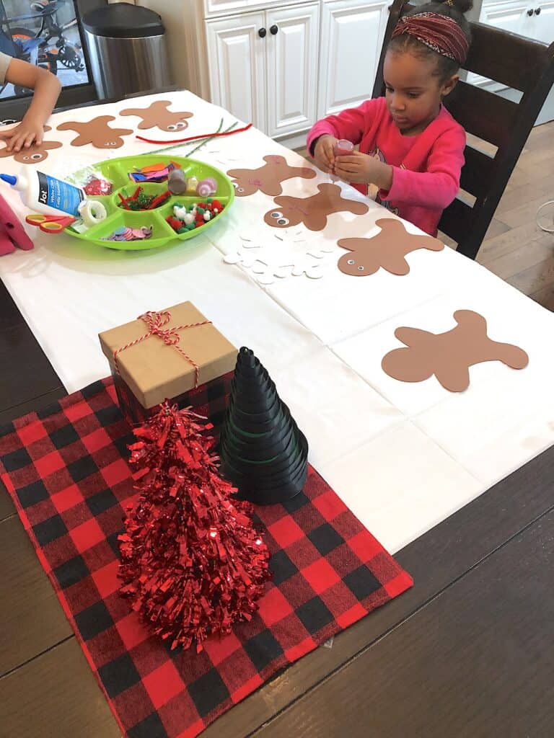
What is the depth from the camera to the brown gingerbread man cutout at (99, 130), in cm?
132.3
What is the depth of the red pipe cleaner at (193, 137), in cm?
132.1
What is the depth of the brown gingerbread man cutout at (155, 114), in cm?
140.1
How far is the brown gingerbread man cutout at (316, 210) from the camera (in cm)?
108.7
